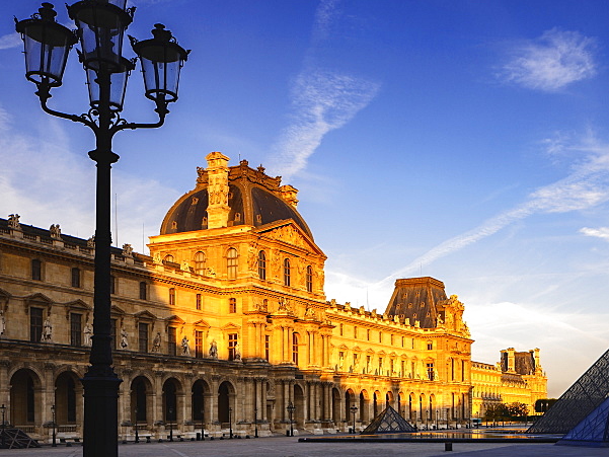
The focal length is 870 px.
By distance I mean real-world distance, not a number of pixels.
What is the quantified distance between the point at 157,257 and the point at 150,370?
44.5 ft

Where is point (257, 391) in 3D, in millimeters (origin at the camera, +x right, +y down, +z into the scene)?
(-3992, 14094, 75356)

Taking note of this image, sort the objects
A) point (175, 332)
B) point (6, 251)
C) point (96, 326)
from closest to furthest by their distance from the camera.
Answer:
point (96, 326)
point (6, 251)
point (175, 332)

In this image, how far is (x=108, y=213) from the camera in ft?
29.1

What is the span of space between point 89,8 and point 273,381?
69688 mm

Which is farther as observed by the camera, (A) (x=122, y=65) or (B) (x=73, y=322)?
(B) (x=73, y=322)

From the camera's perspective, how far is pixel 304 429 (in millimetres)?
77942

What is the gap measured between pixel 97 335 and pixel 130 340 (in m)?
60.4

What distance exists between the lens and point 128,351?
6171 centimetres

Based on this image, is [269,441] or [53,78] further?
[269,441]

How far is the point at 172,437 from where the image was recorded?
205 feet

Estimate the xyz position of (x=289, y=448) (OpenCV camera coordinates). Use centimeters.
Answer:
(-77, 1134, 4479)

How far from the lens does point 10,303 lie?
2264 inches

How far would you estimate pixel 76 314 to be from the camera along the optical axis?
63.2 m

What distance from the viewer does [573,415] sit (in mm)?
55920

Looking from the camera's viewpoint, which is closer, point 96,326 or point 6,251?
point 96,326

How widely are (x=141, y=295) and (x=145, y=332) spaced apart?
310 cm

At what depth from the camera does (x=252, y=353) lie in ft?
252

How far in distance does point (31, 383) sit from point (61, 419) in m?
3.43

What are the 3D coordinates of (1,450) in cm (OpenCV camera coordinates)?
(-1565, 1153, 4631)

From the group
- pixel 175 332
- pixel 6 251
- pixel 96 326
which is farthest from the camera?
pixel 175 332

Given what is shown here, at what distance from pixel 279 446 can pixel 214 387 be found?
23.8m

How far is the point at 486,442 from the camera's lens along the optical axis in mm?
46947
